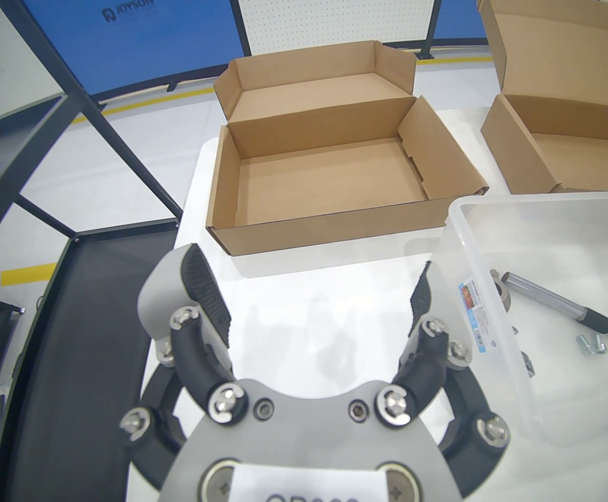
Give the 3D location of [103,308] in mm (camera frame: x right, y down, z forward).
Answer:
(-435, 123, 490)

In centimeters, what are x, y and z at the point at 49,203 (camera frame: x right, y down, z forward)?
(-144.9, -29.1, 122.6)

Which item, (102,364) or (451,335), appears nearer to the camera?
(451,335)

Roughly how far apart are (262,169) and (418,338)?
0.36 m

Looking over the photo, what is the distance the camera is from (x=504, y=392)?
14.7 cm

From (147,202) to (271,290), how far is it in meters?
1.15

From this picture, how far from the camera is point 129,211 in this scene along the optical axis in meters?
1.11

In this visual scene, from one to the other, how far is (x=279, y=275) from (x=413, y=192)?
233mm

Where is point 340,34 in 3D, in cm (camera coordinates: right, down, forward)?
(19.8, -101.9, 100.6)

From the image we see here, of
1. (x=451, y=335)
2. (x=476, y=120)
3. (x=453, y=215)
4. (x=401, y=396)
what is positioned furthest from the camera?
(x=476, y=120)

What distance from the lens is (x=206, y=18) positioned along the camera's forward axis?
1.43 m

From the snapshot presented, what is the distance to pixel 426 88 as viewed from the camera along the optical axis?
1338mm

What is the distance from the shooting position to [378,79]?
0.44 metres

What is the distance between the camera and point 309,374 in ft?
0.78

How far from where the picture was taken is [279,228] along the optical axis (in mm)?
269

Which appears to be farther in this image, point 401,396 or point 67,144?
point 67,144

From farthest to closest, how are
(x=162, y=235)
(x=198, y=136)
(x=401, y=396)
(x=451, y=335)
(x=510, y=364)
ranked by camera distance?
(x=198, y=136), (x=162, y=235), (x=510, y=364), (x=451, y=335), (x=401, y=396)

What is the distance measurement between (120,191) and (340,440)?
154.2cm

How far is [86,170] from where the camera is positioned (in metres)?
1.33

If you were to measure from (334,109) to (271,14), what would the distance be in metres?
1.01

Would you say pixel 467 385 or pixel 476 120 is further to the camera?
pixel 476 120

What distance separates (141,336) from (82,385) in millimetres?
139

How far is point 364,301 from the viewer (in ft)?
0.88
